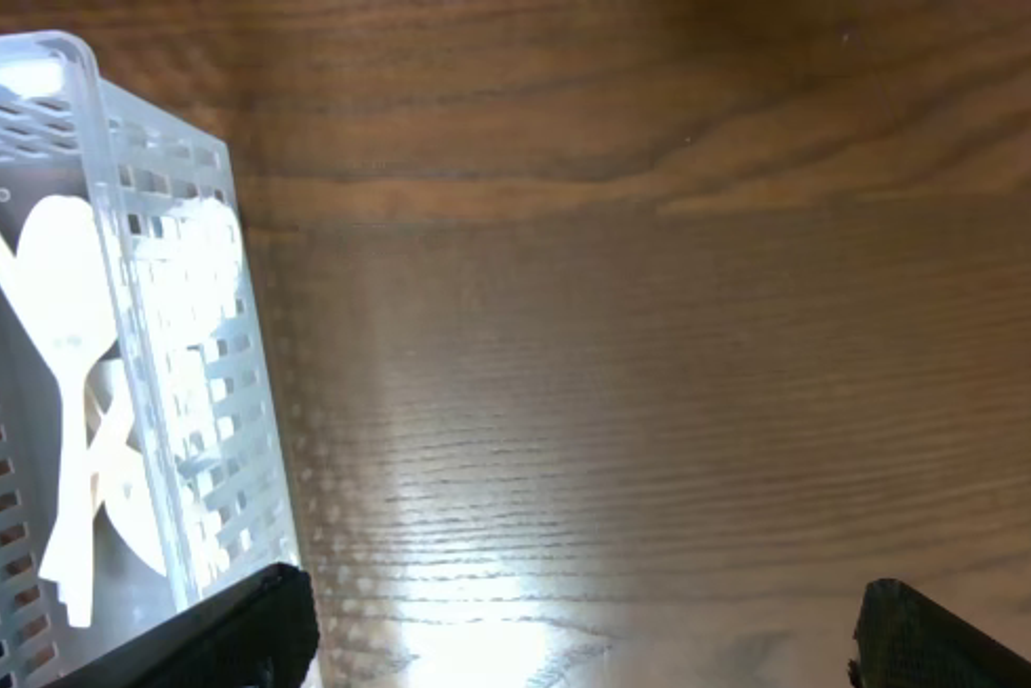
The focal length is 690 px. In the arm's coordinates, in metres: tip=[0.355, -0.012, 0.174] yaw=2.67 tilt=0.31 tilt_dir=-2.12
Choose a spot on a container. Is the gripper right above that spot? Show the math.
Container: pixel (32, 129)
Spot straight below the gripper: (572, 406)
Error right in the picture ≈ -0.176 m
Error up in the picture ≈ 0.098 m
Picture right, in the arm's axes = (cos(yaw), sin(yaw)) = (cos(2.67), sin(2.67)) = (-0.891, 0.454)
Picture up, in the arm's axes = (-sin(yaw), cos(yaw)) = (-0.454, -0.891)
Move = error right × picture right + error up × picture up = -0.176 × (-0.891, 0.454) + 0.098 × (-0.454, -0.891) = (0.112, -0.167) m
Target = tip + move = (0.355, -0.012) + (0.112, -0.167) = (0.467, -0.179) m
Distance to move = √(0.112² + (-0.167)²) = 0.201 m
Lined up (within 0.02 m)? 0.201 ≥ 0.02, so no
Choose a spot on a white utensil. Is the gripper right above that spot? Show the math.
White utensil: pixel (55, 266)
Spot straight below the gripper: (572, 406)
Error right in the picture ≈ -0.191 m
Error up in the picture ≈ 0.055 m
Picture right, in the arm's axes = (cos(yaw), sin(yaw)) = (cos(2.67), sin(2.67)) = (-0.891, 0.454)
Picture up, in the arm's axes = (-sin(yaw), cos(yaw)) = (-0.454, -0.891)
Move = error right × picture right + error up × picture up = -0.191 × (-0.891, 0.454) + 0.055 × (-0.454, -0.891) = (0.145, -0.136) m
Target = tip + move = (0.355, -0.012) + (0.145, -0.136) = (0.500, -0.148) m
Distance to move = √(0.145² + (-0.136)²) = 0.199 m
Lined up (within 0.02 m)? 0.199 ≥ 0.02, so no
